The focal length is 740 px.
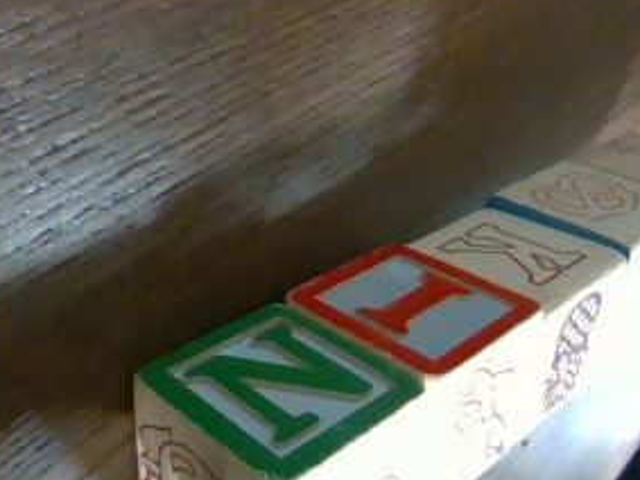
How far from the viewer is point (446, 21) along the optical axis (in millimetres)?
138

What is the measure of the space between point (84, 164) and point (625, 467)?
0.530m

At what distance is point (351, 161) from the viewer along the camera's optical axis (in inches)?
5.05

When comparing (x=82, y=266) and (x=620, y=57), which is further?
(x=620, y=57)

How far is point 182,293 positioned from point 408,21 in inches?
2.37

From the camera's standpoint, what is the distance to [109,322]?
93mm

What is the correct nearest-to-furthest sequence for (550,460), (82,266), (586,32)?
(82,266)
(586,32)
(550,460)

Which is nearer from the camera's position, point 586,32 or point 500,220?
point 500,220

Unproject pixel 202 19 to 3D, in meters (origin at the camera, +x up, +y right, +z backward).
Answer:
(0.027, -0.015, -0.091)

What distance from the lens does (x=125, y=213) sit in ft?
0.295

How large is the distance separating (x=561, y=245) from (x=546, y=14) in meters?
0.057

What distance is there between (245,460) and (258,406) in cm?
1.0

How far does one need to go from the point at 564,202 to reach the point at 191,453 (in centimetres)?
10.2

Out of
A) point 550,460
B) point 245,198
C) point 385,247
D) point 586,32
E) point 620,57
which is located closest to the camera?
point 245,198

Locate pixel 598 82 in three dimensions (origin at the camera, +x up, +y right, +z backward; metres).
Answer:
(0.042, 0.073, -0.213)

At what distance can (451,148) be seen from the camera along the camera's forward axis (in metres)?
0.157

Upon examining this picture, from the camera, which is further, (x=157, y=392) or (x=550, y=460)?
(x=550, y=460)

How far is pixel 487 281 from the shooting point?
0.422ft

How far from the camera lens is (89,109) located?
0.265 ft

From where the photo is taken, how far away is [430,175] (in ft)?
0.503

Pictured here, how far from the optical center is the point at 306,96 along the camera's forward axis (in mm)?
112

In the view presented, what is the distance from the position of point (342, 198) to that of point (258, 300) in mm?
24

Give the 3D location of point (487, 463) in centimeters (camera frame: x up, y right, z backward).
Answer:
(-3.7, 2.7, -12.6)
